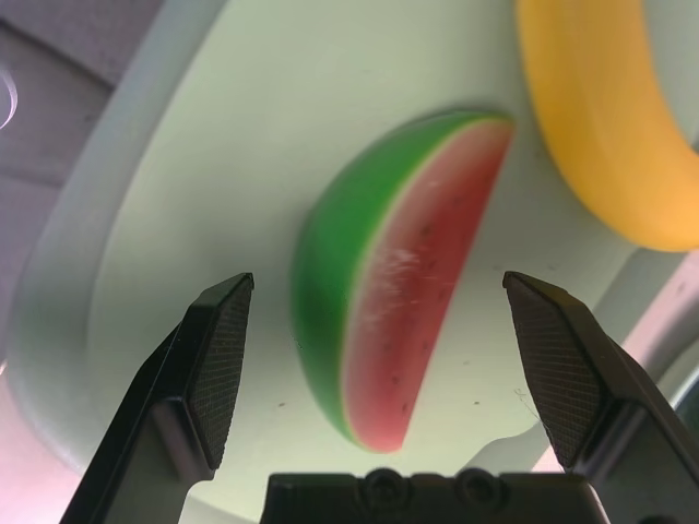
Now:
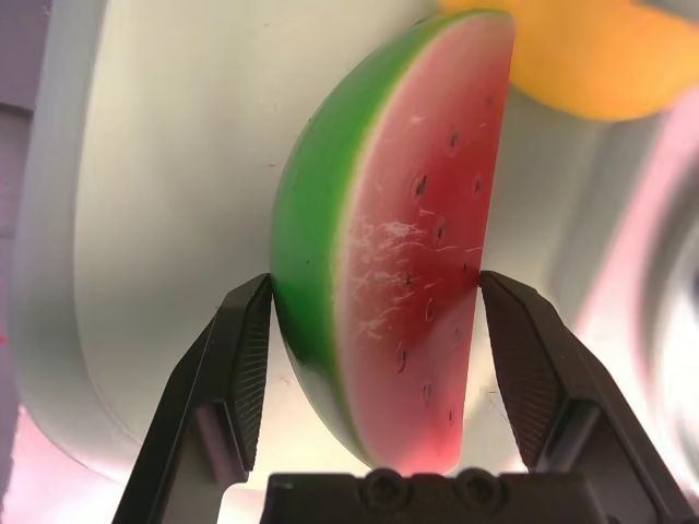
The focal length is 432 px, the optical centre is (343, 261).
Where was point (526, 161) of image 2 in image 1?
[556, 255]
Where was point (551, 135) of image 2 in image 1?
[583, 238]
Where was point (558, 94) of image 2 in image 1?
[606, 207]
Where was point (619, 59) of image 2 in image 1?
[669, 194]
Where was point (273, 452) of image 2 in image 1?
[238, 474]
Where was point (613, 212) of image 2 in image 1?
[616, 321]
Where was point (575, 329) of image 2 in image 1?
hidden
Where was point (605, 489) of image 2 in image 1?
on the gripper
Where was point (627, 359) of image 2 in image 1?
hidden
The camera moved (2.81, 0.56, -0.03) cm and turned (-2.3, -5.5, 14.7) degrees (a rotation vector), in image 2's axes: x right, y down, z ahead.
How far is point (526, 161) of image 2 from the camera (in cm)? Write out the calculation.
Match in image 1: (556, 255)
Lens distortion: small
Without the rotation = (556, 255) rotated by (2.3, 5.5, -14.7) degrees = (599, 174)
Shift in x = 599 - 526 = 73 px
Pixels from centre = 599 - 343 = 256 px
Depth = (focal length * move right - pixels from centre * move ahead) / shift = (432 * 2.81 - 256 * (-0.03)) / 73 = (1213.92 - (-7.68)) / 73 = 1221.6 / 73 = 16.7 cm
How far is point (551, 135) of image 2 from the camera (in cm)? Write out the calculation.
Match in image 1: (583, 238)
Lens distortion: small
Without the rotation = (583, 238) rotated by (2.3, 5.5, -14.7) degrees = (624, 149)
Shift in x = 624 - 551 = 73 px
Pixels from centre = 624 - 343 = 281 px
Depth = (focal length * move right - pixels from centre * move ahead) / shift = (432 * 2.81 - 281 * (-0.03)) / 73 = (1213.92 - (-8.43)) / 73 = 1222.35 / 73 = 16.7 cm
